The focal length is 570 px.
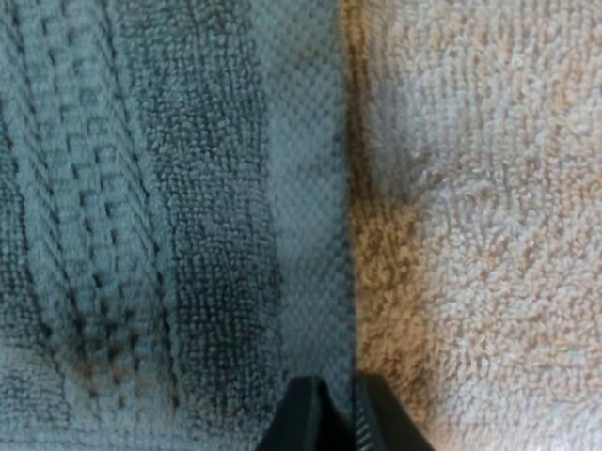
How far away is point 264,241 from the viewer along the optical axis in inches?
4.83
